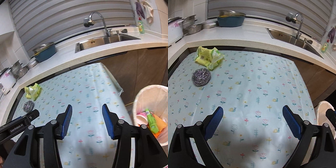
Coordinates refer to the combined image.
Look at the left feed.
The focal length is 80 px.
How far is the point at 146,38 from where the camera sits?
481mm

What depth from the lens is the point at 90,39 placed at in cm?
85.2

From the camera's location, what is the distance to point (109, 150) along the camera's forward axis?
0.452 feet

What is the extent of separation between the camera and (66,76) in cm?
46.8

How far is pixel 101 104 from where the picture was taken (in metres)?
0.250

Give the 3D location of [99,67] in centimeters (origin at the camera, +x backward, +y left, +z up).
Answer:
(-43.1, -8.2, 9.4)

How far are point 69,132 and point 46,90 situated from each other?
31.1cm

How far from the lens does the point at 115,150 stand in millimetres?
132

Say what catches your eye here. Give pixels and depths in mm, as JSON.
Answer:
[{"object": "pink cup", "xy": [142, 118], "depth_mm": 282}]

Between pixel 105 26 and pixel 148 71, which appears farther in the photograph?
pixel 105 26

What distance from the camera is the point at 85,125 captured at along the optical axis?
0.215 metres

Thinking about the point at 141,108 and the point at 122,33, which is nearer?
the point at 141,108

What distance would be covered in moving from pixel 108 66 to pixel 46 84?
43.9 centimetres

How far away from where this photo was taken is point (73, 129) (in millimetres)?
214

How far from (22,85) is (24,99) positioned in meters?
0.152

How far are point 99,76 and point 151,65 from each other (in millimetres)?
588

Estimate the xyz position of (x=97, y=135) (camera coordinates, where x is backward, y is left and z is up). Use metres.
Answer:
(-0.180, -0.036, -0.136)

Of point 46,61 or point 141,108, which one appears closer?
point 141,108
